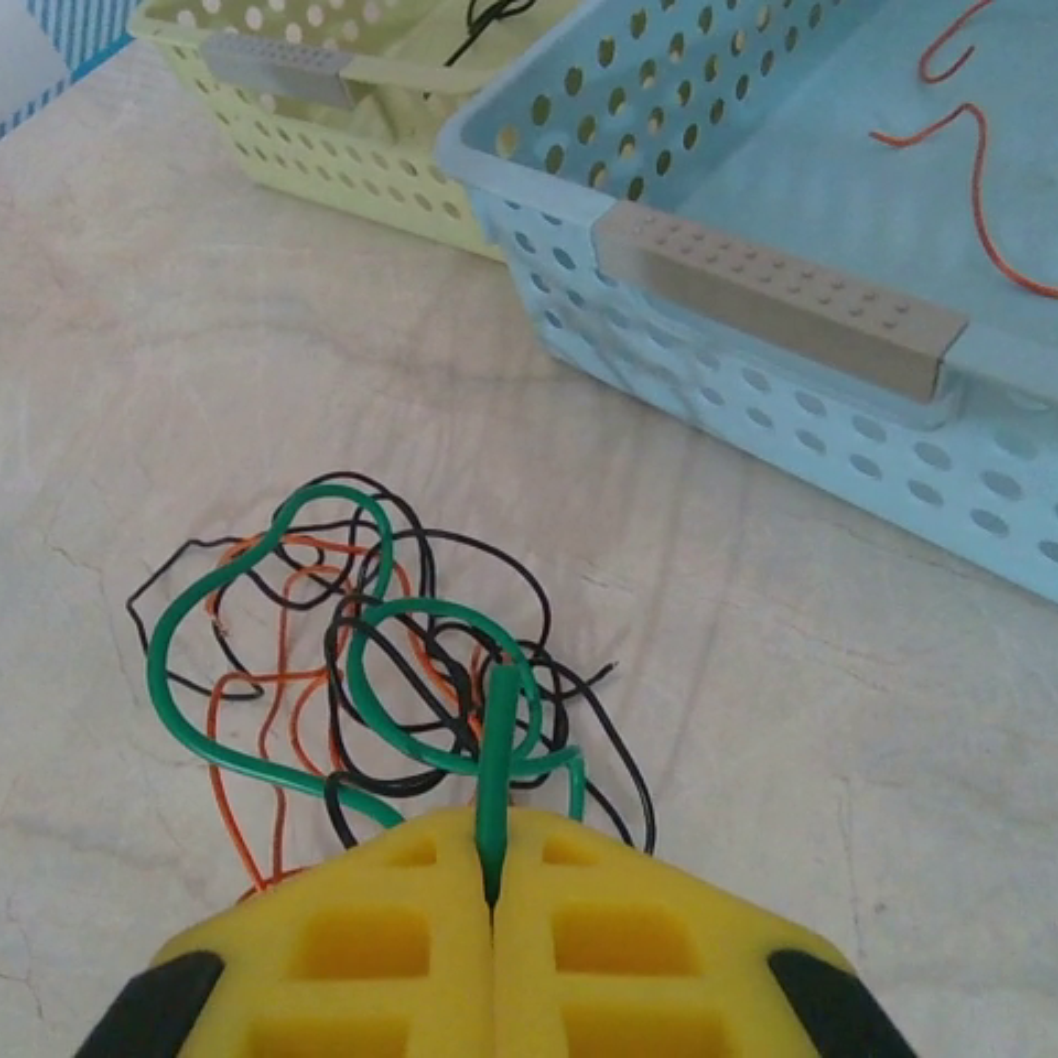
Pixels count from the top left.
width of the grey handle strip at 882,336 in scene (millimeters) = 16
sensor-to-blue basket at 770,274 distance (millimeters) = 166
